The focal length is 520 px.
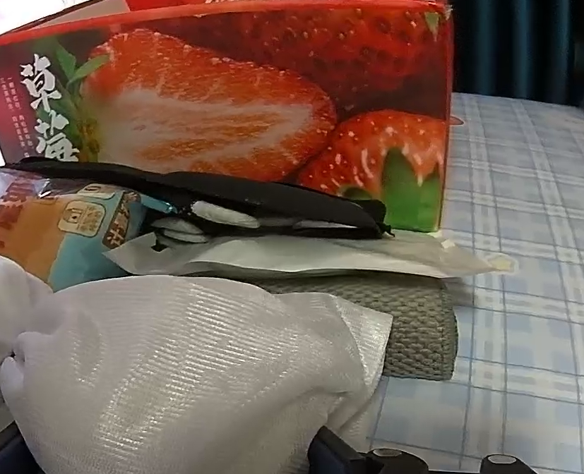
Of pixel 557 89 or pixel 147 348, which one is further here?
pixel 557 89

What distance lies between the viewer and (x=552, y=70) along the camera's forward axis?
55.2 cm

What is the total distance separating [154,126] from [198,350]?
0.732 feet

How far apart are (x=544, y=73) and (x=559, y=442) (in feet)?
1.676

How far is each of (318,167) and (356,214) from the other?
6.6cm

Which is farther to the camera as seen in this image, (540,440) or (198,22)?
(198,22)

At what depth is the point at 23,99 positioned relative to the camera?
31.6cm

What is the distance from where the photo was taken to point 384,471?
0.282 feet

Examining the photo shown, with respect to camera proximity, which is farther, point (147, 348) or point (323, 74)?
point (323, 74)

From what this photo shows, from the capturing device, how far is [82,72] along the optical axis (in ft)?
0.968

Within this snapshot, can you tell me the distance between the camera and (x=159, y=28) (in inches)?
10.61

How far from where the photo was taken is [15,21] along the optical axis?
0.766 meters

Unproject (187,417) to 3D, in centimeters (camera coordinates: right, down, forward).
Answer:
(-2.1, 3.7, 10.2)

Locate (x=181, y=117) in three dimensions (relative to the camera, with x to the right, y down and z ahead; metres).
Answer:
(-0.062, -0.071, 0.299)

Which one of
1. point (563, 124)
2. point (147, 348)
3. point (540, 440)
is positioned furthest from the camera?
point (563, 124)

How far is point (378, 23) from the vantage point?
0.797ft

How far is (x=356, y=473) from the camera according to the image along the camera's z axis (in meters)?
0.094

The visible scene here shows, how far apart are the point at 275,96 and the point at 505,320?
0.163 m

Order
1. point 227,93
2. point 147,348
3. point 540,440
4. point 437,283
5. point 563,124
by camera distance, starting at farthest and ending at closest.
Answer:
point 563,124
point 227,93
point 437,283
point 540,440
point 147,348

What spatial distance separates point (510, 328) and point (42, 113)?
0.310 meters

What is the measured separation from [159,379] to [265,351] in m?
0.024

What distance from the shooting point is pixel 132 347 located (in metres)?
0.112

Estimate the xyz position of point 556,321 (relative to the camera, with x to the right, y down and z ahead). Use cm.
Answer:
(13.3, 3.7, 23.5)
